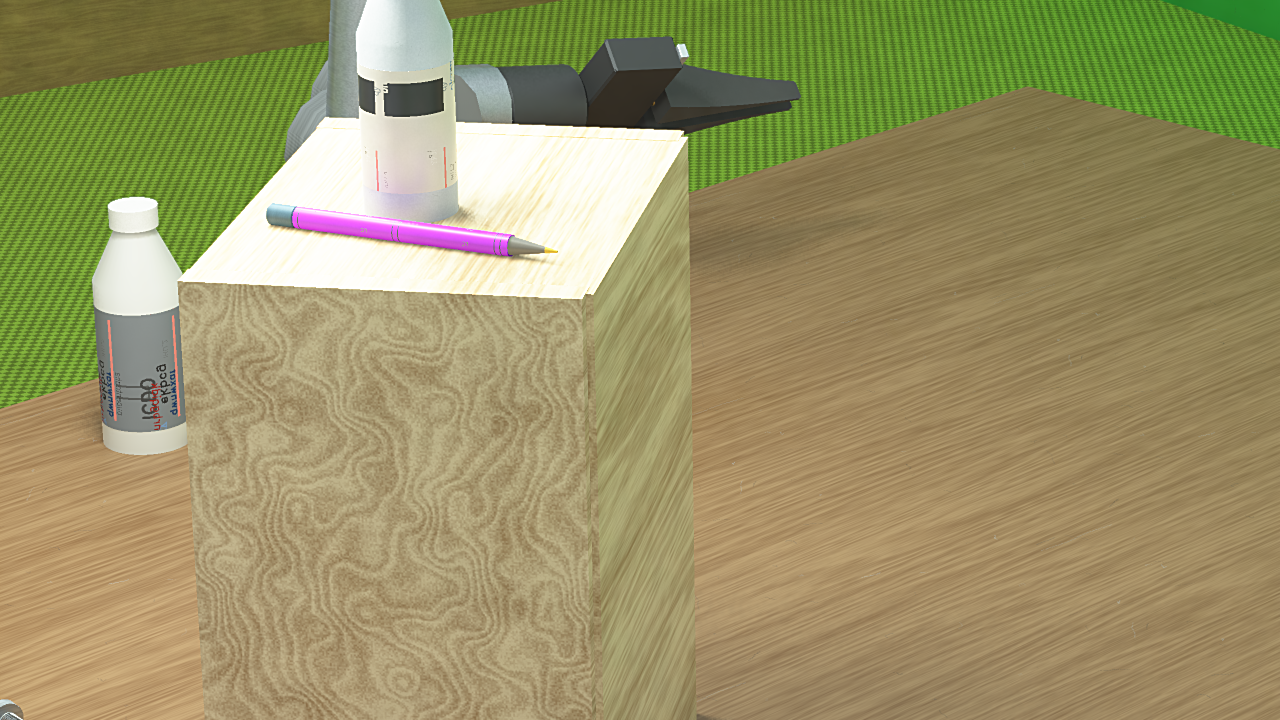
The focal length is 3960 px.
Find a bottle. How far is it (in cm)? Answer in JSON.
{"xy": [139, 334], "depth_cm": 241.2}
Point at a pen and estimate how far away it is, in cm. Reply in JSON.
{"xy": [401, 231], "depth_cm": 180.6}
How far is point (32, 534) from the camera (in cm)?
232.2
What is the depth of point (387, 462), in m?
1.777
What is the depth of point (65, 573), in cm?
226.6
